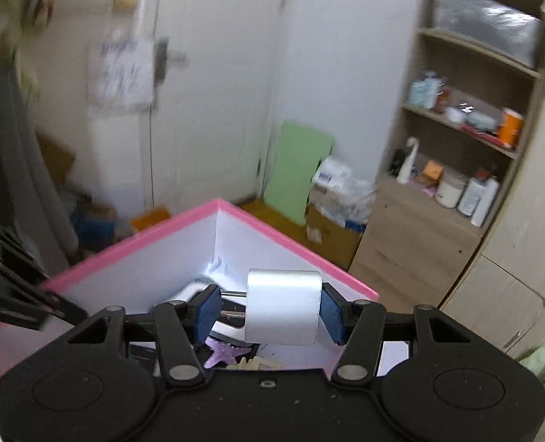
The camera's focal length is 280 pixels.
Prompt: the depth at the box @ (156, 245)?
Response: The box @ (156, 245) has a depth from the camera of 10.6in.

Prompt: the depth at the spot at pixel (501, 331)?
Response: The spot at pixel (501, 331) has a depth from the camera of 30.7in.

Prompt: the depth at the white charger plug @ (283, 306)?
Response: The white charger plug @ (283, 306) has a depth from the camera of 4.6in.

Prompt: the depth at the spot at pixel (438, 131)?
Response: The spot at pixel (438, 131) has a depth from the camera of 40.8in.

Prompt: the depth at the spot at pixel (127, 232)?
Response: The spot at pixel (127, 232) has a depth from the camera of 48.0in.

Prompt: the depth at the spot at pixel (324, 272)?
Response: The spot at pixel (324, 272) has a depth from the camera of 10.4in.

